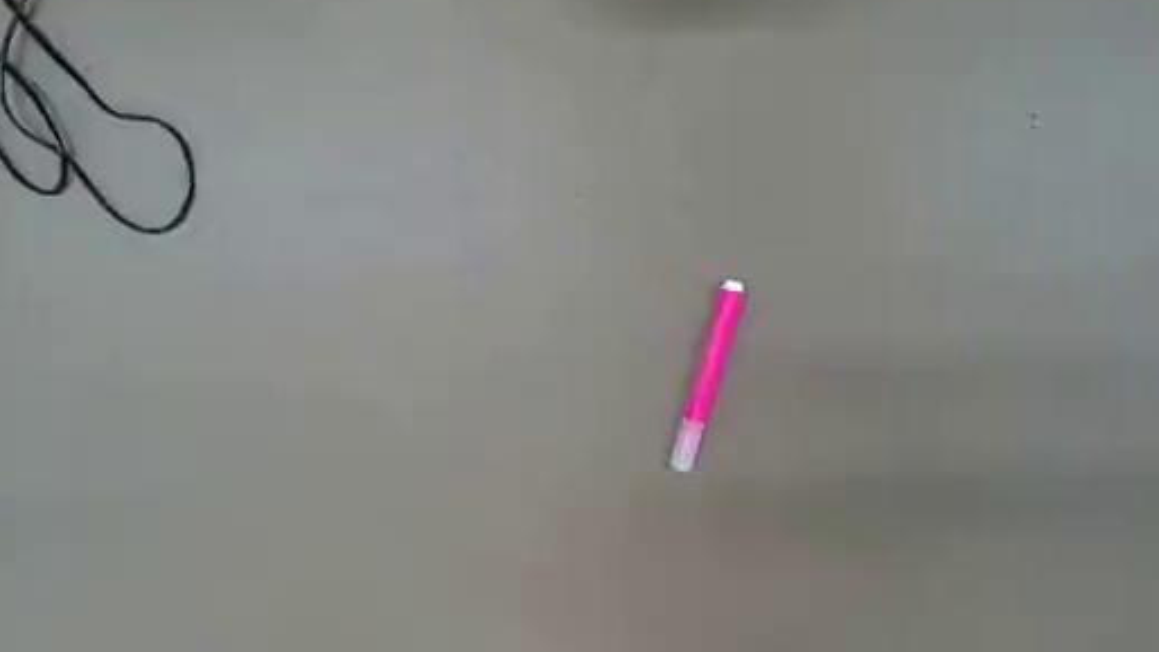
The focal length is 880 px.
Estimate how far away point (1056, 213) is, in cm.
57.7
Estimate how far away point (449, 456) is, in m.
0.618
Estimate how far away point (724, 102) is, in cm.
57.2
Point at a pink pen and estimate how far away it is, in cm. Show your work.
Location: (731, 292)
Edges: (681, 469), (736, 281)
Span in the image = sqrt((736 - 681)^2 + (469 - 281)^2) = 196 px
Actual span: about 13.3 cm
Distance from the camera = focal length * actual span / span in the image = 880 * 13.3 / 196 = 59.7 cm
